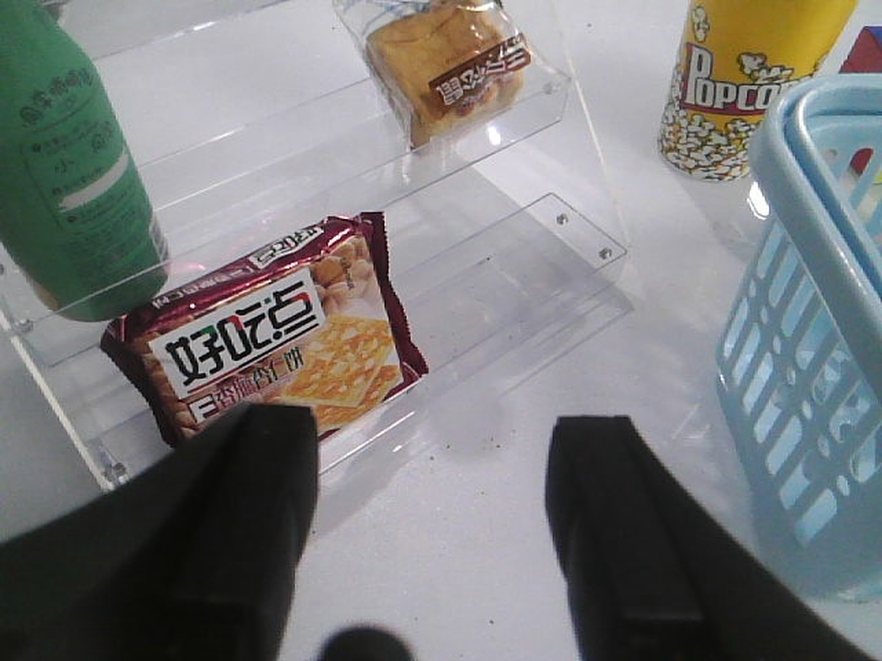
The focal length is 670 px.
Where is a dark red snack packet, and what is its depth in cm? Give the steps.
Location: (298, 322)
Edge pixels: (152, 408), (393, 293)
Span in pixels = √((393 - 152)² + (408 - 293)²) = 267 px
Physical span ≈ 13.5 cm
Depth = focal length · physical span / span in pixels = 670 · 13.5 / 267 = 33.9 cm
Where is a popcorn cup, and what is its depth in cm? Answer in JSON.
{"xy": [746, 51], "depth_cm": 47.6}
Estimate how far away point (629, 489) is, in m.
0.09
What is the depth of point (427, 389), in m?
0.43
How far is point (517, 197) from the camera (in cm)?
55.6
